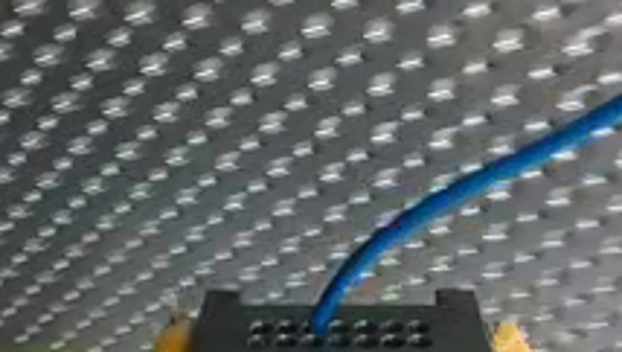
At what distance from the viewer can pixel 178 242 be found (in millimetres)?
367

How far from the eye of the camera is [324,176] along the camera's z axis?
0.32 meters

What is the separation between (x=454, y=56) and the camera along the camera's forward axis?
276mm

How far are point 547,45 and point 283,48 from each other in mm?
84

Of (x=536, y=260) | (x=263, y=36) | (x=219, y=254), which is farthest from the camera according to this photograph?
(x=219, y=254)

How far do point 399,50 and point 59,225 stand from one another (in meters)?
0.18

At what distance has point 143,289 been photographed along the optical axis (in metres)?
0.39

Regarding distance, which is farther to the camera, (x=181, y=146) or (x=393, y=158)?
(x=181, y=146)

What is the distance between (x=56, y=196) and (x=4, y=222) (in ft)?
0.13

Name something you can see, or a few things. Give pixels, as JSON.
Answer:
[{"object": "blue cable", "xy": [603, 120]}]

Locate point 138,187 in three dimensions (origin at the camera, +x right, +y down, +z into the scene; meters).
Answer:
(-0.069, 0.005, 0.352)

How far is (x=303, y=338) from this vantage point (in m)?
0.12

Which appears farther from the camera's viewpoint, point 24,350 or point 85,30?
point 24,350

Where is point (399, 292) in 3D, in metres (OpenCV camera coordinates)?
(0.036, 0.047, 0.351)

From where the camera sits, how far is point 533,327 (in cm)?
34.4

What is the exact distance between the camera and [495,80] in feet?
0.91

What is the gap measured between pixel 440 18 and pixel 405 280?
0.386ft

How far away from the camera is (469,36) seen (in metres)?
0.27
